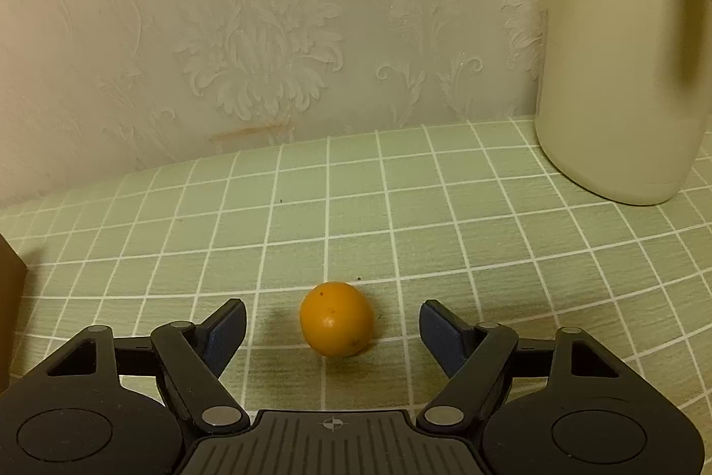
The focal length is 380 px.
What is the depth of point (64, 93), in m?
0.281
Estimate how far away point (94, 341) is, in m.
0.076
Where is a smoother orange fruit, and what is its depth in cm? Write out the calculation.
Location: (334, 314)
Opposite edges: (336, 282), (336, 356)
Apparent size = 356 − 282 = 74 px
Physical size ≈ 3.2 cm
Distance = focal length × physical size ÷ apparent size = 380 × 3.2 ÷ 74 = 16.4 cm
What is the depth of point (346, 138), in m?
0.290
